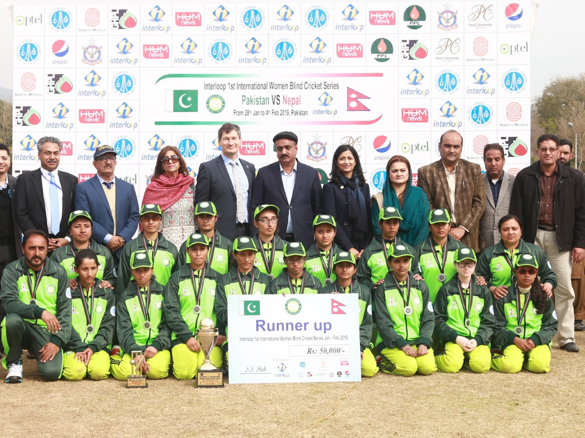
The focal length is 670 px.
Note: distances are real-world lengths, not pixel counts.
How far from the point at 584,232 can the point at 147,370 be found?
14.5ft

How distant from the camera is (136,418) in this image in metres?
4.33

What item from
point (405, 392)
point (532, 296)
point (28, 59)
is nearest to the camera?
point (405, 392)

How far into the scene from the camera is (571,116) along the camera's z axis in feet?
173

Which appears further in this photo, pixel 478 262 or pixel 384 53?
pixel 384 53

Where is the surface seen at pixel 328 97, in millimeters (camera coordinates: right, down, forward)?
(429, -1473, 8160)

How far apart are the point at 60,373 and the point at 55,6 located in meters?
4.70

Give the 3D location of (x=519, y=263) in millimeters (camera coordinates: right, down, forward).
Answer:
(2023, 398, 6023)

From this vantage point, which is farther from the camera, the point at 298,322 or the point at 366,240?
the point at 366,240

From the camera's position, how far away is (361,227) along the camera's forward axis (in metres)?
6.63

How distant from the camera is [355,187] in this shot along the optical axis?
6.58 metres

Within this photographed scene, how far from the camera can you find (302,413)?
14.6 feet

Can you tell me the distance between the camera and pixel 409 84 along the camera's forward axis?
26.6 feet

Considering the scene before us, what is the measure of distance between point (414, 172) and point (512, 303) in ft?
8.52

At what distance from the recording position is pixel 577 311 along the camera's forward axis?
26.0 ft

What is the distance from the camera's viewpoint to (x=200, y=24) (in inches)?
319

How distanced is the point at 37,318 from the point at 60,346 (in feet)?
1.00

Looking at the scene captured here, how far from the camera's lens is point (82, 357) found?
18.1 feet

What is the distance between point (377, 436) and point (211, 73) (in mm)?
5371

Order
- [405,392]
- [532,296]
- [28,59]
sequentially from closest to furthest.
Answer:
[405,392] → [532,296] → [28,59]

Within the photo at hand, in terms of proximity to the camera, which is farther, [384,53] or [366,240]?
[384,53]

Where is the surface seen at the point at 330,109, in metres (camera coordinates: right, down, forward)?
(0.46, -1.32, 8.16)

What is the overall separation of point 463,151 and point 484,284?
2.45 m
